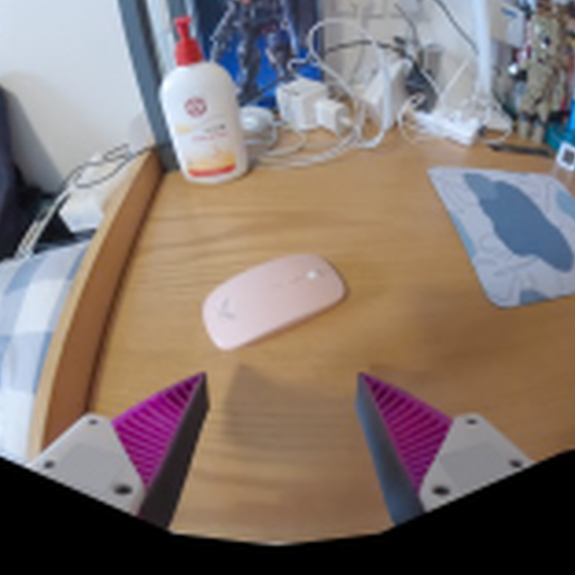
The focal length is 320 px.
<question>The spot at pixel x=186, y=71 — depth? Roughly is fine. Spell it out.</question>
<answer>Two hundred sixty-two millimetres</answer>
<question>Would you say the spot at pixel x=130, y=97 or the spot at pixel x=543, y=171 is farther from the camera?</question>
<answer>The spot at pixel x=130, y=97</answer>
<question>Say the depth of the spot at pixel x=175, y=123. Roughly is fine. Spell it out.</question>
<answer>Three hundred ten millimetres</answer>
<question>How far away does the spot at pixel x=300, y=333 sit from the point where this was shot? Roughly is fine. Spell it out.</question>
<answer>Two hundred fifty-nine millimetres</answer>
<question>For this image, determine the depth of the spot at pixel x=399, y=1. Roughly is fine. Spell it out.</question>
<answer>Three hundred sixty-one millimetres</answer>
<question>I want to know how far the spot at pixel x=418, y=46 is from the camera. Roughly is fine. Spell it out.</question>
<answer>Three hundred sixty-five millimetres</answer>
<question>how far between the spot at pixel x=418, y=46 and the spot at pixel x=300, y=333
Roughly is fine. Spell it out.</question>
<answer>Four hundred sixty-five millimetres</answer>
